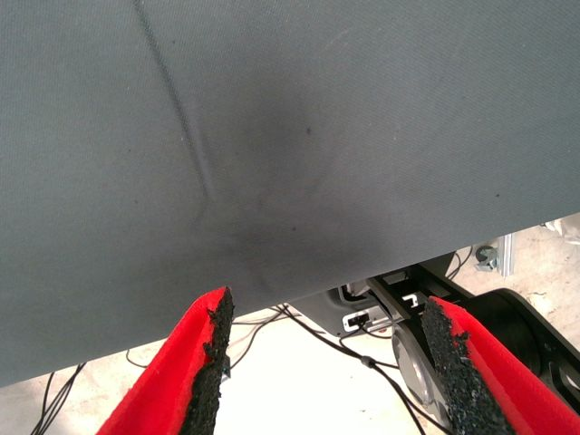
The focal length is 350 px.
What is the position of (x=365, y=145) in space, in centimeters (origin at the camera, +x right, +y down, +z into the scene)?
(3.1, -3.4, 15.9)

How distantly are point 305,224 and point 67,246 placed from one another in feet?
0.351

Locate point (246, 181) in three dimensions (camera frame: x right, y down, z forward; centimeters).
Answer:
(-2.2, -1.7, 15.6)

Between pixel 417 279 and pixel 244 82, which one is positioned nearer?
pixel 244 82

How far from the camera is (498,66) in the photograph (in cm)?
15.5

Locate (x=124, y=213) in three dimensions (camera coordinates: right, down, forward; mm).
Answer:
(-74, -3, 152)

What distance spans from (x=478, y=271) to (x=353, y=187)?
142.2 centimetres

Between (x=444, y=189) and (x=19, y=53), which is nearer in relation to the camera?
(x=19, y=53)

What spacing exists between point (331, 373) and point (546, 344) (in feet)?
3.886

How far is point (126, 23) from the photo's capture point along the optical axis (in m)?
0.122

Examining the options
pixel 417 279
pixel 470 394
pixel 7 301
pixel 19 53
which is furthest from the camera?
pixel 417 279

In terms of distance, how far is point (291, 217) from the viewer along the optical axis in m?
0.168

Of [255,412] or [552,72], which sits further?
[255,412]

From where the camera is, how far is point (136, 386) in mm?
65

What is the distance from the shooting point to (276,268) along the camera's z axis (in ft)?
0.585

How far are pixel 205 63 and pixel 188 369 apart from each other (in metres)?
0.110

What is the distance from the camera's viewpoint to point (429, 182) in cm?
17.3

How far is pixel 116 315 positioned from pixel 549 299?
182.4cm

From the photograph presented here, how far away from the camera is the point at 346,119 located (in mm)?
152

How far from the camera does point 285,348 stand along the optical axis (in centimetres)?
138.8

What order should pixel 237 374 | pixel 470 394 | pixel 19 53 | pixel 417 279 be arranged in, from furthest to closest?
pixel 237 374 → pixel 417 279 → pixel 19 53 → pixel 470 394

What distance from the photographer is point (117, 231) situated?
0.155 meters

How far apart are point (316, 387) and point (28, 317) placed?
1.527m
